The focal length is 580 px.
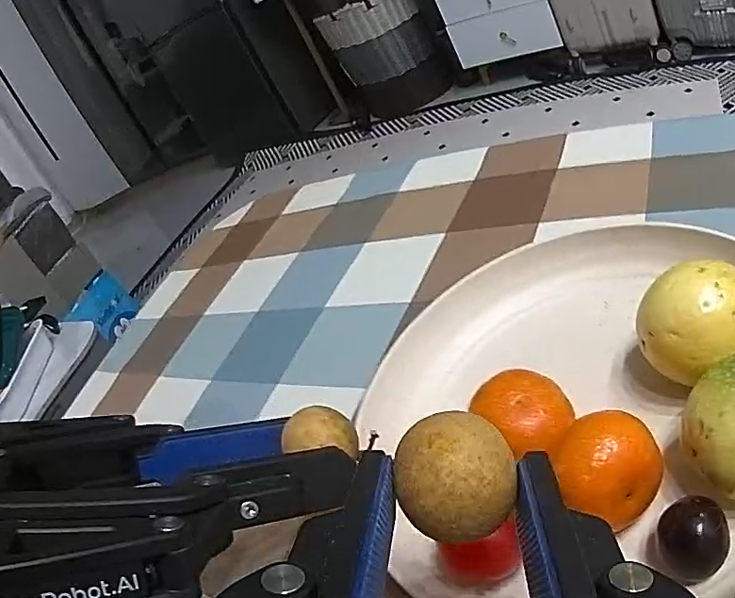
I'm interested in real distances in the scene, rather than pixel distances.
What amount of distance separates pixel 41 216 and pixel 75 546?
74.11 inches

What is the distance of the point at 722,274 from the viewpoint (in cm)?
17.4

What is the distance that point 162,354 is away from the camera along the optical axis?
0.437m

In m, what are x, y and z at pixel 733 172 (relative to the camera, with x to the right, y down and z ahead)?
(0.211, -0.078, 0.283)

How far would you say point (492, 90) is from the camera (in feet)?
5.720

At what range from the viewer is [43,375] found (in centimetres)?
79.7

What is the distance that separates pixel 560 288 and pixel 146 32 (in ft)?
7.593

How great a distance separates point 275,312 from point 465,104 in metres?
1.530

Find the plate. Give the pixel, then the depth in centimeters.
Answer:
[520, 290], 27.3 centimeters

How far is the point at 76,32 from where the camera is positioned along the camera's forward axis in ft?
7.466

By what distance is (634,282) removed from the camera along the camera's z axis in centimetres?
24.8

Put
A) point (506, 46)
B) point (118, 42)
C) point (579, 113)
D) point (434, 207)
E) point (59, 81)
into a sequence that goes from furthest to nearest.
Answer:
1. point (59, 81)
2. point (118, 42)
3. point (506, 46)
4. point (579, 113)
5. point (434, 207)

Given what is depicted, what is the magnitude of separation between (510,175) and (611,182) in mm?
78

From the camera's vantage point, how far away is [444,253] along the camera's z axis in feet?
1.168

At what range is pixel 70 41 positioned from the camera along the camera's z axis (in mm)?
2328

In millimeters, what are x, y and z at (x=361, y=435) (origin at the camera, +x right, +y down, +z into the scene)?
(-3, 56, 233)

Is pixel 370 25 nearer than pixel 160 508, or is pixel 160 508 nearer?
pixel 160 508

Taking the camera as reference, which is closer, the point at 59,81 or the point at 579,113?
the point at 579,113
